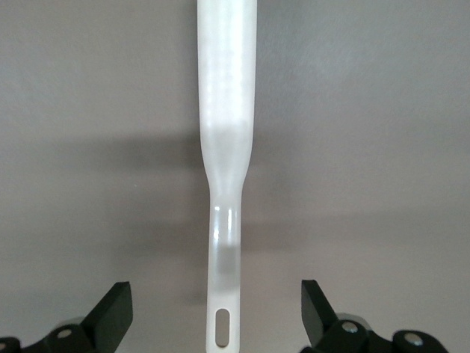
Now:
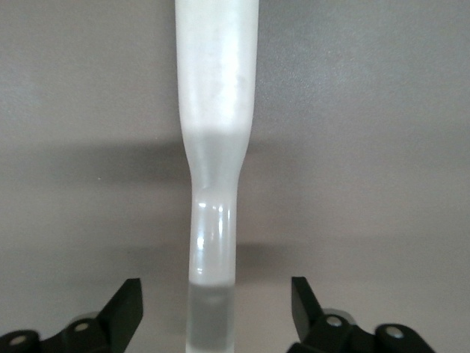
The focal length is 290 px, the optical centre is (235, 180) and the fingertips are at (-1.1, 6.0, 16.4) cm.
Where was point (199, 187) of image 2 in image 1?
[214, 190]
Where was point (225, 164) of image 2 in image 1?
[234, 169]
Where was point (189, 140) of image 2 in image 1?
[205, 145]
